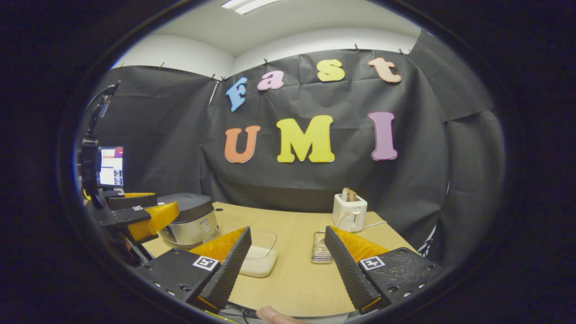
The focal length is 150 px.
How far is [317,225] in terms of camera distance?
0.696 metres

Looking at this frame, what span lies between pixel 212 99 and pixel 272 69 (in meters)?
0.684

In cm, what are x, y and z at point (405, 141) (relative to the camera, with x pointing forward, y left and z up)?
(60.3, -66.2, 21.7)

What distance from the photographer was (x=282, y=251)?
46.8 centimetres

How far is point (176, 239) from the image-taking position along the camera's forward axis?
355 mm

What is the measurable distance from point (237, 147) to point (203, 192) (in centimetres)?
55.6

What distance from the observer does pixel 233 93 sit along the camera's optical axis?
3.704 feet

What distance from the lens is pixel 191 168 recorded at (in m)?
1.093

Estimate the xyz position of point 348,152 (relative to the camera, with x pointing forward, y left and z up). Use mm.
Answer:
(748, -339, 144)

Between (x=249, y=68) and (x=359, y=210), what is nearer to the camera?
(x=359, y=210)

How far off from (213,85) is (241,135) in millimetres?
898

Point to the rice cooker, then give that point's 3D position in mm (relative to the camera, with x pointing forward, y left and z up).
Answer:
(191, 220), at (395, 310, -169)

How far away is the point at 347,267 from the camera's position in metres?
0.075

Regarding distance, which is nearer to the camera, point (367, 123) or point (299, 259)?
point (299, 259)

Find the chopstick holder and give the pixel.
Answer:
(320, 247)

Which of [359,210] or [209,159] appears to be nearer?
[359,210]

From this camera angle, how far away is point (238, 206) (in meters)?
1.032

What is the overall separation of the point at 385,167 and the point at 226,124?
123.1cm

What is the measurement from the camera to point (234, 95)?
3.690ft
